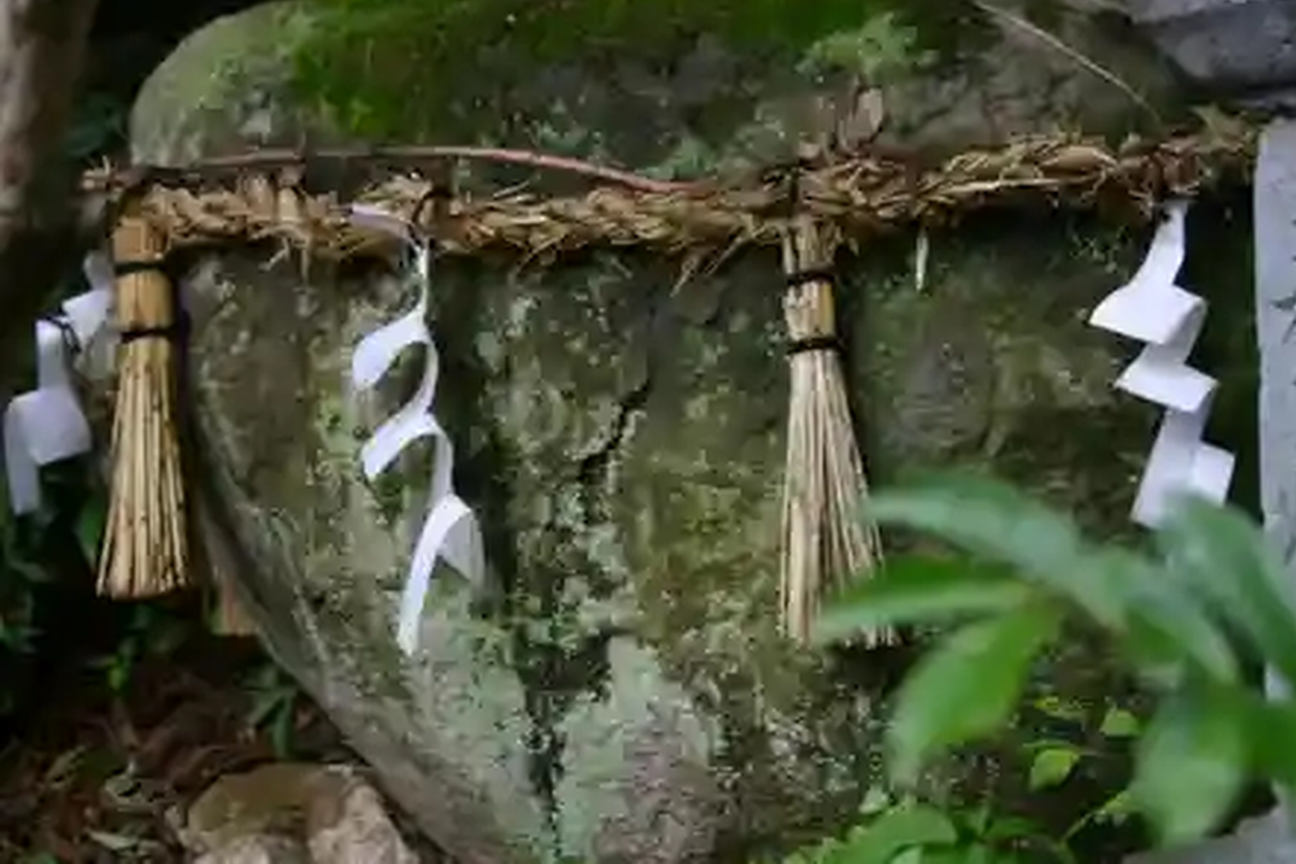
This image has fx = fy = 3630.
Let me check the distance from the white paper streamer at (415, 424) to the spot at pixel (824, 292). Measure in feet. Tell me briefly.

About 1.1 feet, straight-line.

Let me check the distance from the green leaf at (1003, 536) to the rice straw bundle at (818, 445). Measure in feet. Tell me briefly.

About 3.1 feet, straight-line.

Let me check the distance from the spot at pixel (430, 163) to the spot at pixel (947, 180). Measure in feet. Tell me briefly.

About 1.4 feet, straight-line.

